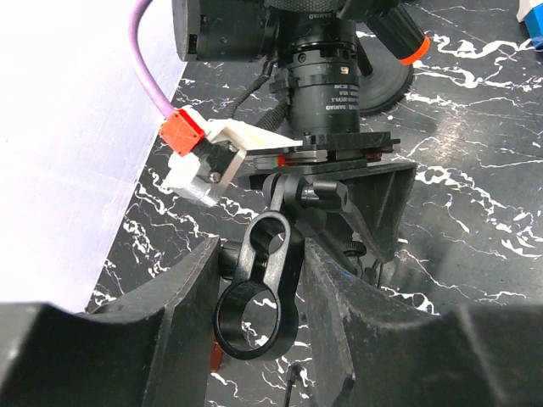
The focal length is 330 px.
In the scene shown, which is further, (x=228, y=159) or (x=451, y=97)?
(x=451, y=97)

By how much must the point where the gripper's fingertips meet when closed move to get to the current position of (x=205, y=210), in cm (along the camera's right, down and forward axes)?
(-10.3, -1.0, 43.9)

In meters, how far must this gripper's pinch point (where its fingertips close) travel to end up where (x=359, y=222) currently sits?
0.097

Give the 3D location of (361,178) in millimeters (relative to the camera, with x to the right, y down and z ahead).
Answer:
(63, -18, 220)

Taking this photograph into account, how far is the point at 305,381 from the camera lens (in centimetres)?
6.2

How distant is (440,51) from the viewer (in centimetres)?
43.9

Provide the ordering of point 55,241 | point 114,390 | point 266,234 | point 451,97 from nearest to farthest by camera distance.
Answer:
point 114,390 → point 266,234 → point 451,97 → point 55,241

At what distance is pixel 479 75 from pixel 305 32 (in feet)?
1.047

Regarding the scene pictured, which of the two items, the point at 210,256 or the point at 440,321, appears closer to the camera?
the point at 440,321

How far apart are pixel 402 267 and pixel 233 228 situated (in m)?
0.265

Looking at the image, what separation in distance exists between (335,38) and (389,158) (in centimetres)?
27.0

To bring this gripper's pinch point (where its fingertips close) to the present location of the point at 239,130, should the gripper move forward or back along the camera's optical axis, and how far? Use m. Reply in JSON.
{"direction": "forward", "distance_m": 0.038}

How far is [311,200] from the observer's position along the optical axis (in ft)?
0.474

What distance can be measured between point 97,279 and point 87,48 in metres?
0.449

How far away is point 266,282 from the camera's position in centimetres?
12.2

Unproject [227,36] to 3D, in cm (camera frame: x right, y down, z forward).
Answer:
(-2.2, -10.0, 19.4)

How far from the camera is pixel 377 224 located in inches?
9.47

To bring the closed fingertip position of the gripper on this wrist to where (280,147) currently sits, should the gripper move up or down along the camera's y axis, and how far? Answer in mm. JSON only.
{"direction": "up", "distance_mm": 53}

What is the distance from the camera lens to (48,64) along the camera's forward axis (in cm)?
51.3

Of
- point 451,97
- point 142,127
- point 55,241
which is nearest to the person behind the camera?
point 451,97

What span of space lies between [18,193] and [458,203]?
65.3cm

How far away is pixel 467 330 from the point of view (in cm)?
3.3

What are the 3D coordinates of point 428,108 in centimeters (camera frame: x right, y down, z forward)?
(21.5, -12.9, 43.2)

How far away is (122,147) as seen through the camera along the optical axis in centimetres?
65.2

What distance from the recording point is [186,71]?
68.8cm

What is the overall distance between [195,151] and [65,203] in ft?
1.767

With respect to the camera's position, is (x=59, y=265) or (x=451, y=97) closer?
(x=451, y=97)
